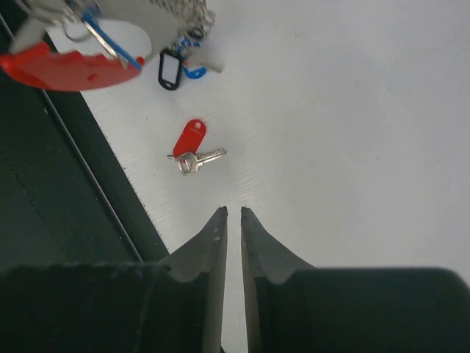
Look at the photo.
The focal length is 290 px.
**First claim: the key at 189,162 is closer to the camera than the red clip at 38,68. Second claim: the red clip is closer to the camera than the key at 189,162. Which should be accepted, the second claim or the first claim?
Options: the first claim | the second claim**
the second claim

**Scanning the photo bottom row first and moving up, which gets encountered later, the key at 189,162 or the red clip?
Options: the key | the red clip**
the red clip

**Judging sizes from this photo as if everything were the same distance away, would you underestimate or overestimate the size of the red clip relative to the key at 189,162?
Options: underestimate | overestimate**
overestimate

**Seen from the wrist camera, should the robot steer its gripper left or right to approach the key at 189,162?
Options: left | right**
left

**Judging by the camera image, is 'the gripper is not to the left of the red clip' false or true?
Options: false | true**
true

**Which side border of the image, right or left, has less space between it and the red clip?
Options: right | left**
left

